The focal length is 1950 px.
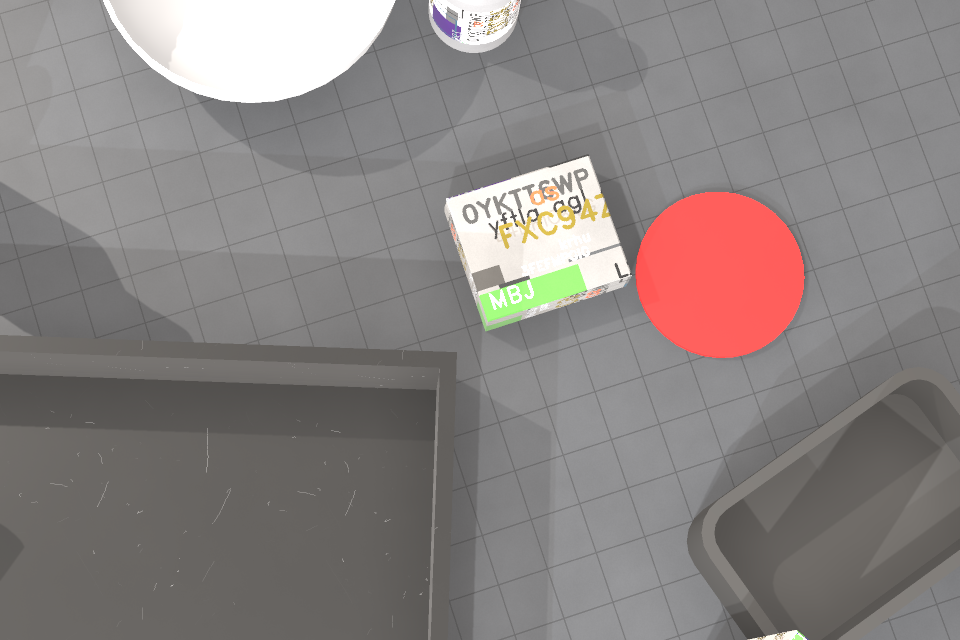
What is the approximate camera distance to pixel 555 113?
3.718 feet

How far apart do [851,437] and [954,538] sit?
0.262ft

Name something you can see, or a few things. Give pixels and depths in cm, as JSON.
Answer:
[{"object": "box", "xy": [537, 242], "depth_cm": 108.7}]

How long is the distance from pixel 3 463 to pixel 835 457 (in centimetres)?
46.4

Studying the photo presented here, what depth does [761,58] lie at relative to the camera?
45.11 inches

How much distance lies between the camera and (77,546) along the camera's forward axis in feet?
3.504

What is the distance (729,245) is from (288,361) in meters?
0.270

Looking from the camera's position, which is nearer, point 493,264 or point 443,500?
point 443,500

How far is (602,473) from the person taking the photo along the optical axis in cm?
109.3

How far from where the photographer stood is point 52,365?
1.053 m

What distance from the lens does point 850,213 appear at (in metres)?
1.130

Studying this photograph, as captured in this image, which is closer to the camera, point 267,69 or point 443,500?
point 443,500

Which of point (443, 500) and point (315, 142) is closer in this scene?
point (443, 500)

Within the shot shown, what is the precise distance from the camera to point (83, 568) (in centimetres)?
106.6

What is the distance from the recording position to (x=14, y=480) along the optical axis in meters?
1.074

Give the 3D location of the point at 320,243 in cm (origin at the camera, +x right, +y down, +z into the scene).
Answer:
(-9.1, -4.4, 111.1)

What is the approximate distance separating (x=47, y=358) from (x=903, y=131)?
0.506 metres

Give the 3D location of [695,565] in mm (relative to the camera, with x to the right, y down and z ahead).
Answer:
(120, 136, 1083)
